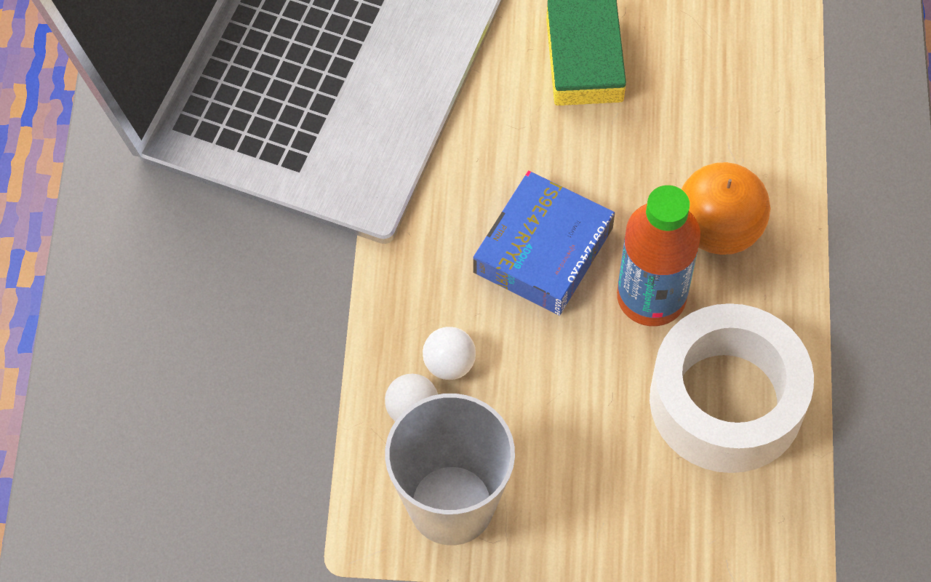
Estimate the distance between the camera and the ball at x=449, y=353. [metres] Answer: ~1.42 m.
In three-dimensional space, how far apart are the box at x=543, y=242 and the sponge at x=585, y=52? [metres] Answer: ~0.18 m.
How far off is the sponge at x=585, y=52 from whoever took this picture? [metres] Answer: ~1.55 m.
